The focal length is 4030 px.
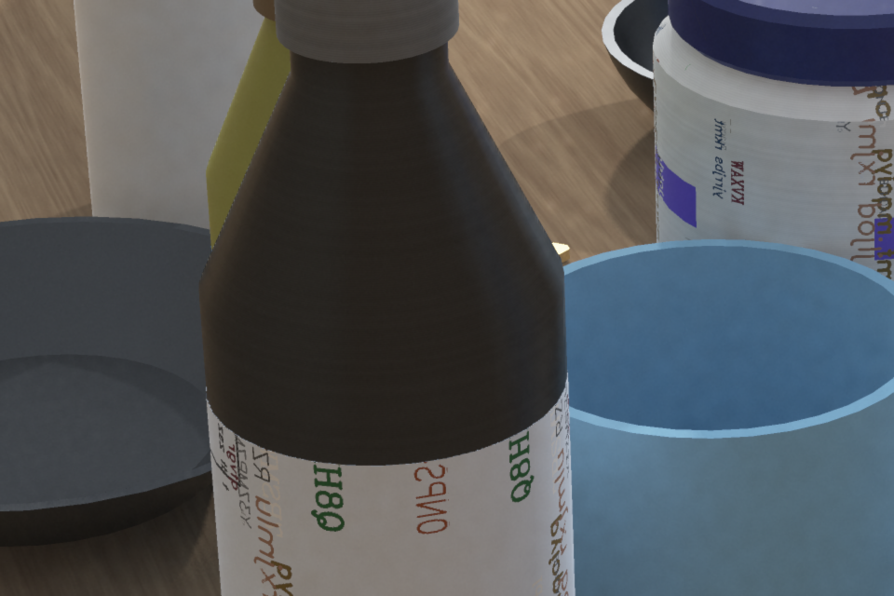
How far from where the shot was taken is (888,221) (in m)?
0.79

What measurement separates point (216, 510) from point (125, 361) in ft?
0.83

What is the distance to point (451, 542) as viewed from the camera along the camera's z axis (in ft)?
2.19

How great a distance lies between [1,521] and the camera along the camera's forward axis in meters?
0.85

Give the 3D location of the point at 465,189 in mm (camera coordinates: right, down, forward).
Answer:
(3, -18, 655)

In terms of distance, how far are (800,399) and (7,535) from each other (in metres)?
0.18

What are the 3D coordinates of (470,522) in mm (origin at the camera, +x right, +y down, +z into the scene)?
(4, 37, 667)

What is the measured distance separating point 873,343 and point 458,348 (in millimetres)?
153

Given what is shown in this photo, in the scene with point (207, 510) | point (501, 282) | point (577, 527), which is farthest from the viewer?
point (207, 510)

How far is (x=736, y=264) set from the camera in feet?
2.61

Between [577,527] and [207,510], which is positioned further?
[207,510]

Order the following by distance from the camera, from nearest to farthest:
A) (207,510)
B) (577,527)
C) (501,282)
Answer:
(501,282) < (577,527) < (207,510)

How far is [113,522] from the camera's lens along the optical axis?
86.7cm

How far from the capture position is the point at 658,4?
107.5cm

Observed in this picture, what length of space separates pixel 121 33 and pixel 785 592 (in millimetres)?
292

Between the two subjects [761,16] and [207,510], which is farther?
[207,510]

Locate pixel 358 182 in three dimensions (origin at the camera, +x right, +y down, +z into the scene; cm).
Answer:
(-1.4, -1.9, 65.0)

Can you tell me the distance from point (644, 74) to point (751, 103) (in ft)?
0.78

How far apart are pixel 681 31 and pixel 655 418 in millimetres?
78

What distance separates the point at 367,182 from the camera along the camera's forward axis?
64.9 centimetres

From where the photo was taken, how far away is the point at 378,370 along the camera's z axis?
2.135 feet

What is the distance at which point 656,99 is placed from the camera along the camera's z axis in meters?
0.81

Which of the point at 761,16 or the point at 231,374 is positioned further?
the point at 761,16
